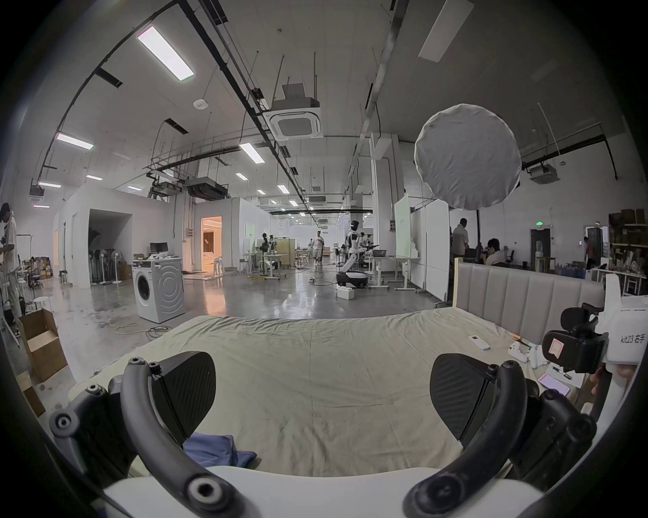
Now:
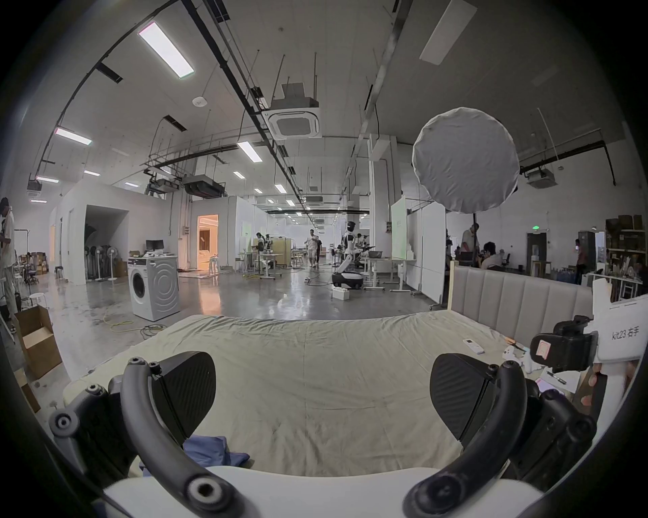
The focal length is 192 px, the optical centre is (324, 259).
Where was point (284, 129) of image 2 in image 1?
[285, 130]
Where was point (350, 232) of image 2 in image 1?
[354, 231]
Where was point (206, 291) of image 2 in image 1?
[211, 292]
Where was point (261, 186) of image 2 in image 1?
[264, 188]
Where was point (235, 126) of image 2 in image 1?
[237, 127]
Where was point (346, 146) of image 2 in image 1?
[348, 145]
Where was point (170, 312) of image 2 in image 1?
[175, 313]
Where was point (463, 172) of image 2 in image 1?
[465, 169]
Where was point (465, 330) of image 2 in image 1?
[471, 327]
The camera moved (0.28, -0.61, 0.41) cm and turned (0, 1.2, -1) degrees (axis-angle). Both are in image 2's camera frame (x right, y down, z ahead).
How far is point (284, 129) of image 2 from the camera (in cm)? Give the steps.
Match in image 1: (285, 130)
Lens distortion: too large to triangulate
Estimated depth: about 313.1 cm
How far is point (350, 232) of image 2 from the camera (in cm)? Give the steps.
Match in image 1: (354, 231)
Lens distortion: small
Without the rotation = (354, 231) rotated by (0, -1.2, 1) degrees = (350, 232)
Parallax in x = 350 - 350 = 0 px, too small to triangulate
Estimated depth: about 436.6 cm
